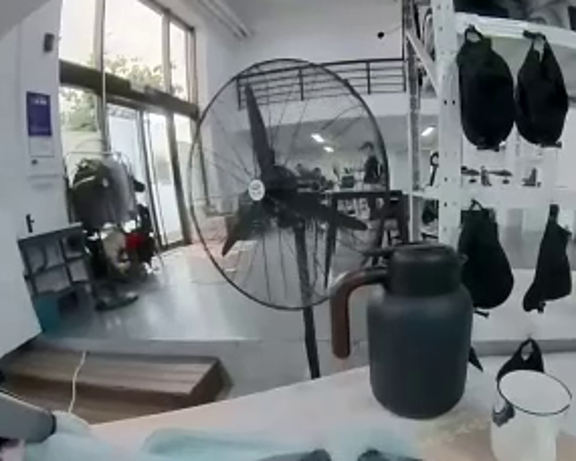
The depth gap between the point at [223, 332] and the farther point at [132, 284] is 1.6 meters.
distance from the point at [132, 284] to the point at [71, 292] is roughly 0.7 meters
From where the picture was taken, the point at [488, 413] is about 0.3 meters away.
